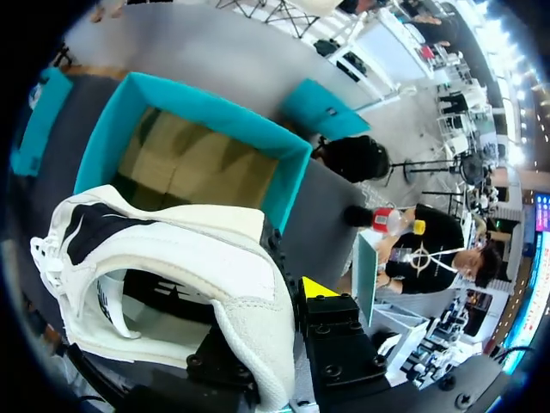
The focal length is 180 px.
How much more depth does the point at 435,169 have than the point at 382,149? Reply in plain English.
The point at 435,169 is farther from the camera than the point at 382,149 by 48.5 cm.

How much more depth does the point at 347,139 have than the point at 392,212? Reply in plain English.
The point at 347,139 is farther from the camera than the point at 392,212 by 78.3 cm.

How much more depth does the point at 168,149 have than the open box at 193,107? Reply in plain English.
The point at 168,149 is farther from the camera than the open box at 193,107 by 5.3 cm.

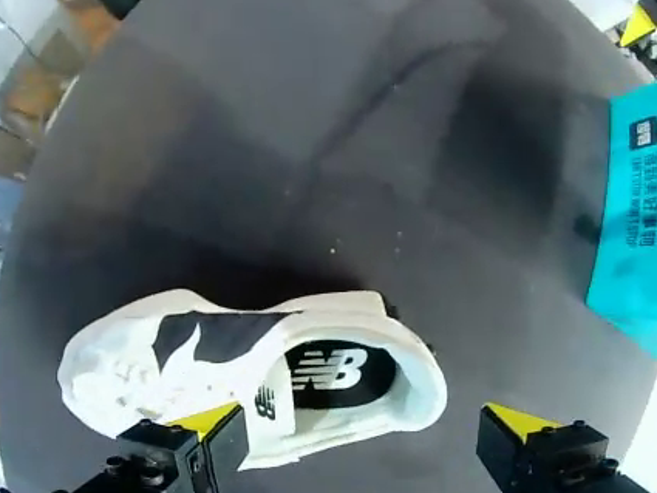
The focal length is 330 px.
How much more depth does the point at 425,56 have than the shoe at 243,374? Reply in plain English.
The point at 425,56 is farther from the camera than the shoe at 243,374 by 13.9 cm.

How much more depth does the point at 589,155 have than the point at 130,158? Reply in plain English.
The point at 589,155 is farther from the camera than the point at 130,158 by 7.8 cm.

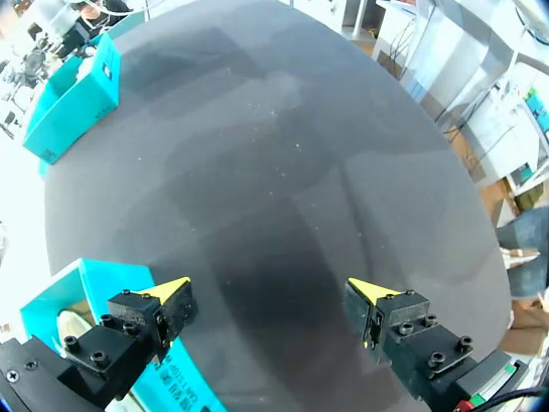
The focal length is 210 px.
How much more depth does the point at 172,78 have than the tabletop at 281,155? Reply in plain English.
The point at 172,78 is farther from the camera than the tabletop at 281,155 by 7.0 cm.

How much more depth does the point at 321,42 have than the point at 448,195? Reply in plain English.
The point at 321,42 is farther from the camera than the point at 448,195 by 12.2 cm.

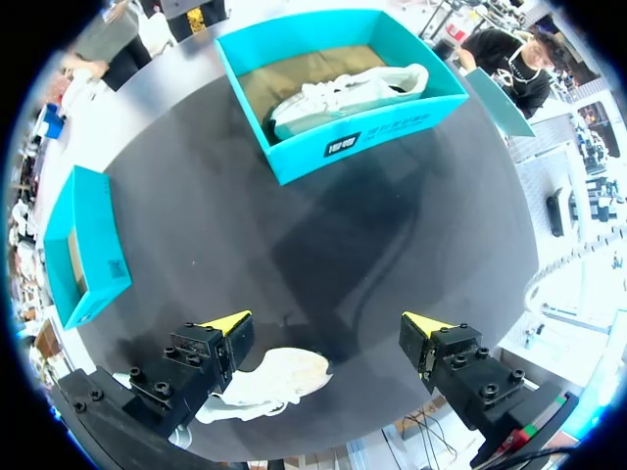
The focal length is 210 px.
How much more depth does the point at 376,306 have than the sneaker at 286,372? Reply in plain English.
The point at 376,306 is farther from the camera than the sneaker at 286,372 by 8.3 cm.

